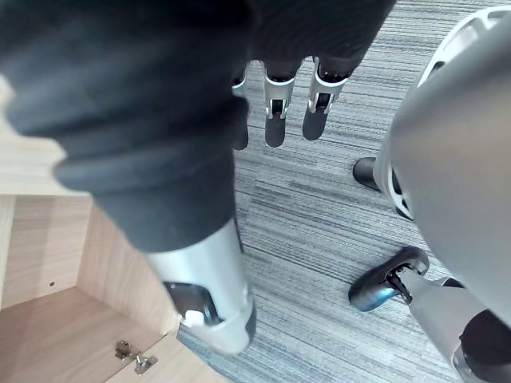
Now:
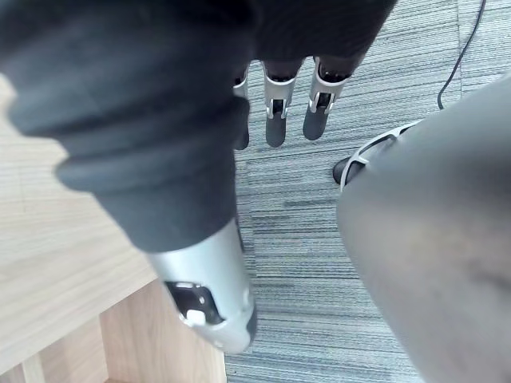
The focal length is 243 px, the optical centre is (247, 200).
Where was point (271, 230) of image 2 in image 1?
[269, 203]
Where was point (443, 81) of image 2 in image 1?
hidden
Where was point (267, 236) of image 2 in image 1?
[262, 208]
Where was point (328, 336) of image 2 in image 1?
[285, 321]
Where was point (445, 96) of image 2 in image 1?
hidden
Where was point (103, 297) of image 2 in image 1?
hidden
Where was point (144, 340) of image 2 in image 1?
[118, 261]
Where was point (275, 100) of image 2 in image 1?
on the gripper
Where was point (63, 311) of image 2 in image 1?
[51, 165]
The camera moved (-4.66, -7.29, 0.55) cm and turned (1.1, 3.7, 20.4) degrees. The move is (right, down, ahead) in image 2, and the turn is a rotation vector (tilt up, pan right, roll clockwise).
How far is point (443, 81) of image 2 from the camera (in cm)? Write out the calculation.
Same point in image 1: hidden, so can't triangulate
Depth ≈ 51.9 cm
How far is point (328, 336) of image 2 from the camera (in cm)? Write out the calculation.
Same point in image 1: (285, 321)
Lens distortion: small
Without the rotation = (285, 321) rotated by (-1.1, -3.7, -20.4) degrees = (310, 307)
Disparity in y = 307 − 336 = -29 px
Pixels from centre = 307 − 200 = 107 px
Depth = (focal length × move down − pixels from centre × move ahead) ÷ disparity = (243 × (-7.29) − 107 × 0.55) ÷ (-29) = (-1771.47 − 58.85) ÷ (-29) = -1830.32 ÷ (-29) = 63.1 cm
